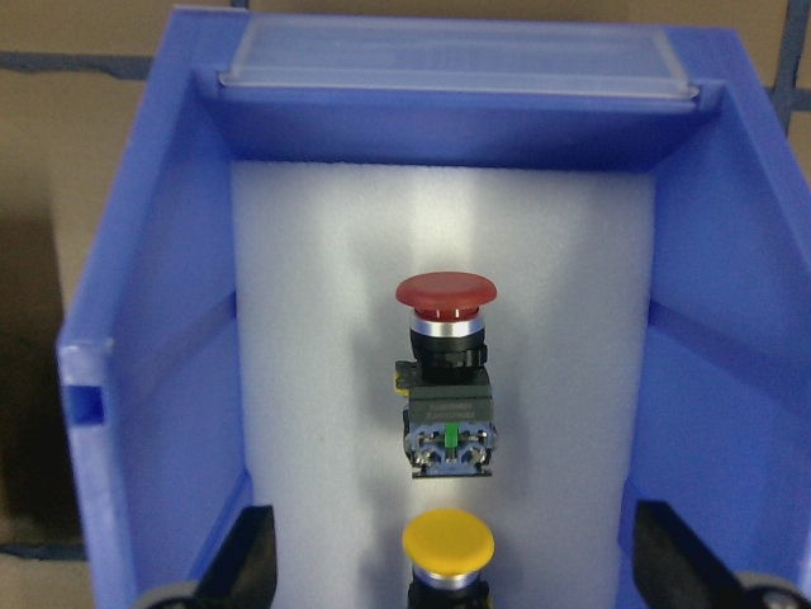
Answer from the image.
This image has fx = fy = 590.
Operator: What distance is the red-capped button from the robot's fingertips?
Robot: 82 mm.
